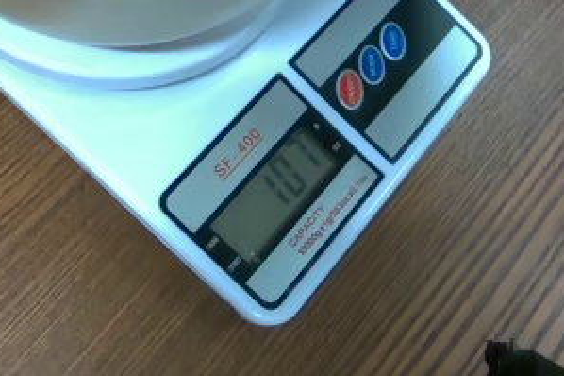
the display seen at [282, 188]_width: 2.0 cm
